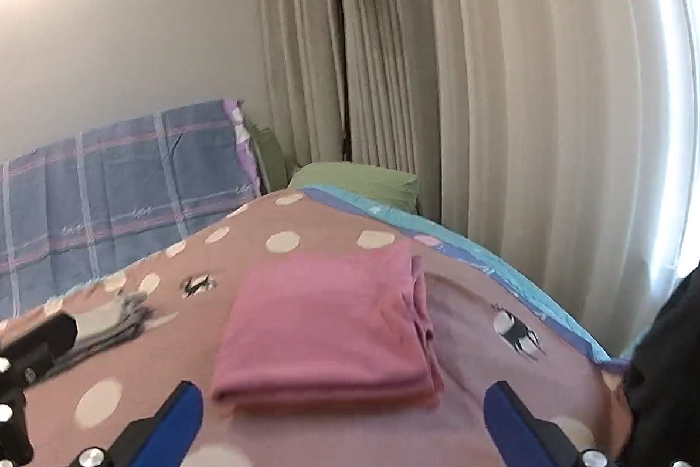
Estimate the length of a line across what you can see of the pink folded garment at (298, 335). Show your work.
Physical size ≈ 22.0 cm
Opposite edges: (221, 344), (429, 320)
Size in the image = √((429 - 221)² + (344 - 320)²) = 209 px
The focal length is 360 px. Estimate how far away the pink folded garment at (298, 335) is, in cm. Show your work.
Depth = focal length · physical size / size in the image = 360 · 22.0 / 209 = 37.9 cm
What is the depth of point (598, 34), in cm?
47.6
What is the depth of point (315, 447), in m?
0.28
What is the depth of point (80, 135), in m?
0.95
